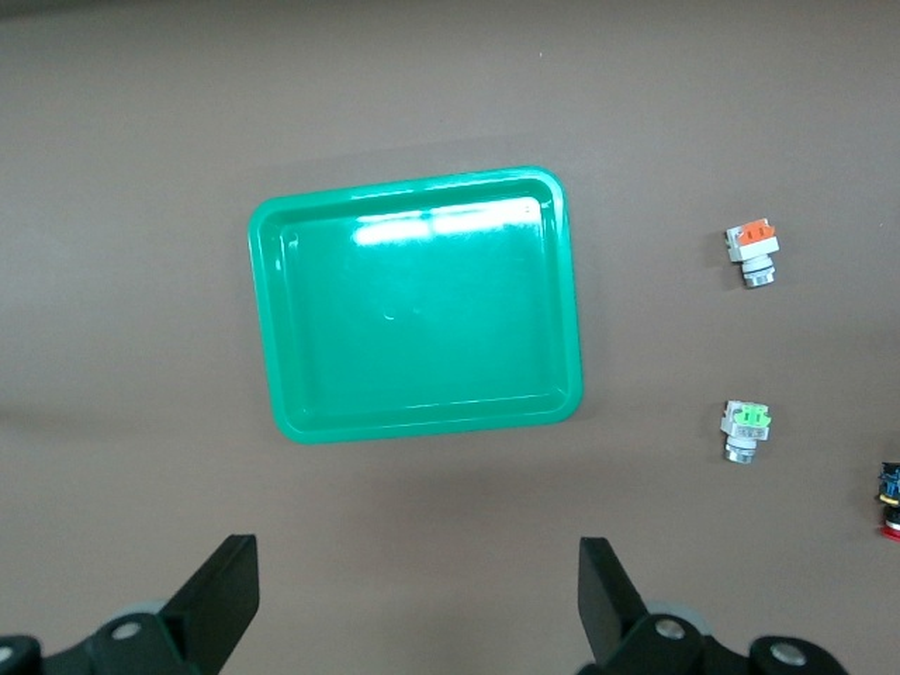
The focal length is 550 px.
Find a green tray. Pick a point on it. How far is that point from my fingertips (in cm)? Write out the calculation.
Where the fingertips would meet: at (420, 549), depth ≈ 16.4 cm
Green tray: at (416, 298), depth ≈ 59.2 cm
Forward = object depth - fingertip depth = 59.2 - 16.4 = 42.8 cm
Right of the fingertips ≈ -3.0 cm
Down from the fingertips ≈ -11.1 cm
Total distance = √(forward² + right² + down²) = √(42.8² + (-3.0)² + (-11.1)²) = 44.3 cm
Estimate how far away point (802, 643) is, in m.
0.098
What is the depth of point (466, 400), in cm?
60.0
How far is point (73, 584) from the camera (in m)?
0.661
